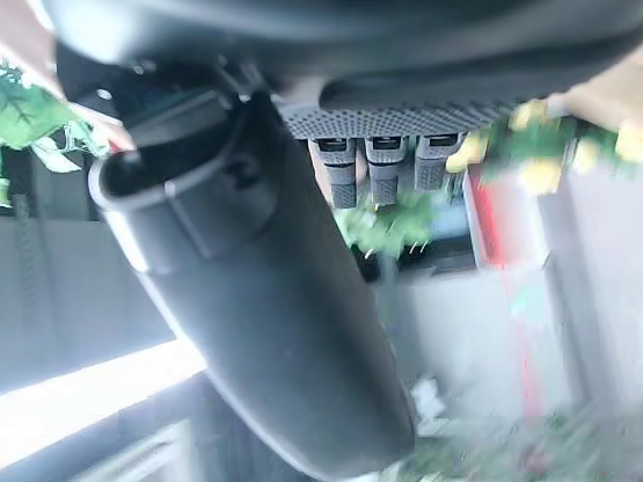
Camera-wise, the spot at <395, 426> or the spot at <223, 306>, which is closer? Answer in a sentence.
The spot at <223, 306> is closest.
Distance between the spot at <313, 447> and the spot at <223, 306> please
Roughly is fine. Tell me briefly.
approx 5 cm
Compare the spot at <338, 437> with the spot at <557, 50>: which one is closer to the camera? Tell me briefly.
Looks like the spot at <557, 50>.
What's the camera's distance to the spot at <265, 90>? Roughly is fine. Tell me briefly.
Close to 6 cm.
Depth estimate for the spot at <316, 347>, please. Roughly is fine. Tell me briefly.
Maybe 8 cm.
